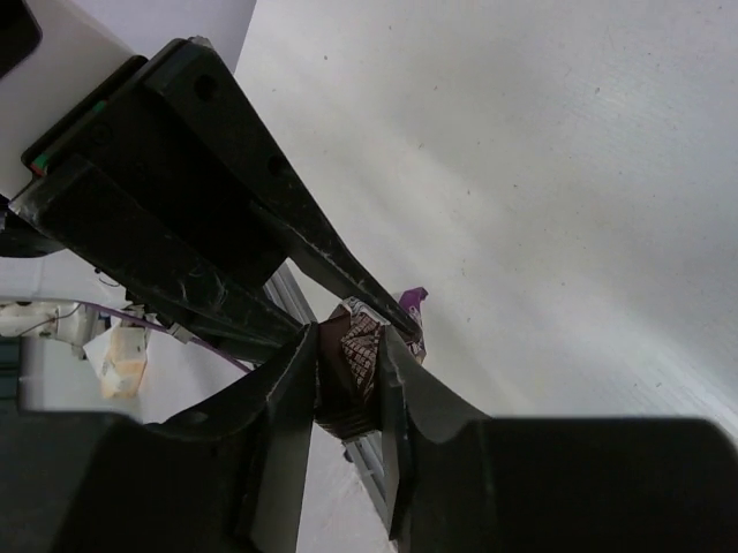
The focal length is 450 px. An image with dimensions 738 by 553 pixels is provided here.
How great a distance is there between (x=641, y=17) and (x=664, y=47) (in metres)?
0.02

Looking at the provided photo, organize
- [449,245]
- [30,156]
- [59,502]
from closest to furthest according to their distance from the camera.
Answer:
[59,502] < [30,156] < [449,245]

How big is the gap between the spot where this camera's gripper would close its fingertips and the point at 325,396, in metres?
0.02

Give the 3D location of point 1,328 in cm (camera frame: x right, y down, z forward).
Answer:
(-117.0, 14.5, 142.0)

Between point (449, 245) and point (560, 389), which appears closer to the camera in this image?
point (560, 389)

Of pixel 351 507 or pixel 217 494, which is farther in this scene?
pixel 351 507

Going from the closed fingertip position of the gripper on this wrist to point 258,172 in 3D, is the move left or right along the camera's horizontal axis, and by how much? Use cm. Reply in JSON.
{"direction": "left", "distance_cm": 3.1}

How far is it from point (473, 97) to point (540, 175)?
0.09 meters

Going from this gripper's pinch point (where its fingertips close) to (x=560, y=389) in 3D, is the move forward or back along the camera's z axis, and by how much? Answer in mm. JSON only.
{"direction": "forward", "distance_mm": 109}

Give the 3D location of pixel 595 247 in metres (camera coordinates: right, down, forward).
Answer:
(0.125, -0.020, 0.248)

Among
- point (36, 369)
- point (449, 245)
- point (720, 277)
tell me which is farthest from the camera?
point (36, 369)

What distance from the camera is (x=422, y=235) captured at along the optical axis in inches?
13.94

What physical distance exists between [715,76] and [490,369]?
0.20 metres

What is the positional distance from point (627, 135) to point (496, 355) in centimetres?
14.8

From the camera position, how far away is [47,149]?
5.18 inches

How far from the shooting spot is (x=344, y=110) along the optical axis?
45.0 centimetres

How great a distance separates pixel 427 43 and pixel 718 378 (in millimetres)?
308

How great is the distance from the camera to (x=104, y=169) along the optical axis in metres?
0.14

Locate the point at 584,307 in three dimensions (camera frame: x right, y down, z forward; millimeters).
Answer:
(120, 13, 251)

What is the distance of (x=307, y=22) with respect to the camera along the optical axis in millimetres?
522

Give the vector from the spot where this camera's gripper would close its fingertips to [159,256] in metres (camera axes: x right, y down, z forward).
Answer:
(-0.058, -0.025, -0.011)

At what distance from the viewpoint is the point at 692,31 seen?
218 mm

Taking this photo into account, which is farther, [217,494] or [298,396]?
[298,396]

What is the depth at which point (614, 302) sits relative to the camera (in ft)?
0.78

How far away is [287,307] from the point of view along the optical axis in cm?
52.3

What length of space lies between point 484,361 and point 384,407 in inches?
7.68

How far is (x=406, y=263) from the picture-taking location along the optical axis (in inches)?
14.43
